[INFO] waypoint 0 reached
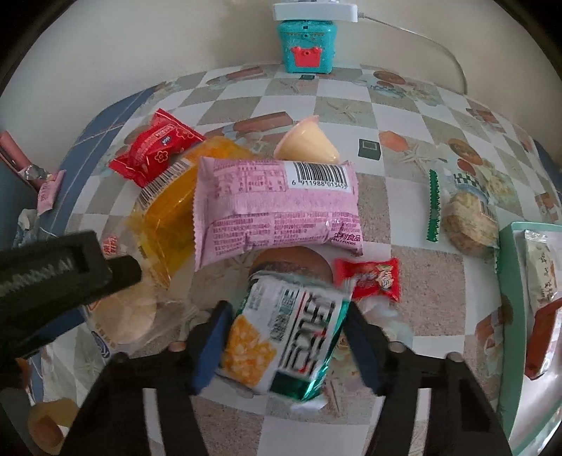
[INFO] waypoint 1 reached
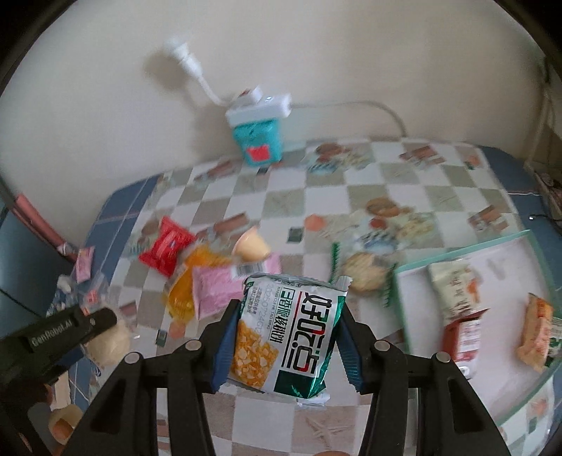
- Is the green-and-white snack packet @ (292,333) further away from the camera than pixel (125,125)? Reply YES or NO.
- NO
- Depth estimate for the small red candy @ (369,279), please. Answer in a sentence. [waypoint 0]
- The small red candy @ (369,279) lies at roughly 11.6 centimetres from the camera.
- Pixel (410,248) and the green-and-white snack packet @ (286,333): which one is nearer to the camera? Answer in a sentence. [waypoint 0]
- Depth-wise, of pixel (410,248) and the green-and-white snack packet @ (286,333), the nearer is the green-and-white snack packet @ (286,333).
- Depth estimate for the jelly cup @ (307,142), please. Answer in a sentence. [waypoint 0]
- The distance between the lens and the jelly cup @ (307,142) is 13.4 centimetres.
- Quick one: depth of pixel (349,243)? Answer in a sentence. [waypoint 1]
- The camera sees pixel (349,243) at a depth of 26.8 centimetres.
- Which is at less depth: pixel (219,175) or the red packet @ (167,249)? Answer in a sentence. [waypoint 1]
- Measured from the camera, the closer of pixel (219,175) and the red packet @ (167,249) is the red packet @ (167,249).
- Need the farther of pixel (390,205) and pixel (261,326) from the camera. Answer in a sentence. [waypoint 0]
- Given pixel (390,205) and pixel (261,326), the farther one from the lens is pixel (390,205).
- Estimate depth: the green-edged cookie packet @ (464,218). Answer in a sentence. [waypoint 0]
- From where the picture was taken, the green-edged cookie packet @ (464,218) is about 11.3 centimetres away.
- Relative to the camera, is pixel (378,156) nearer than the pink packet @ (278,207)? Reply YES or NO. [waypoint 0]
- NO
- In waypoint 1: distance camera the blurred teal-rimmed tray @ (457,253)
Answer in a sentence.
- The depth at the blurred teal-rimmed tray @ (457,253) is 20.0 centimetres.
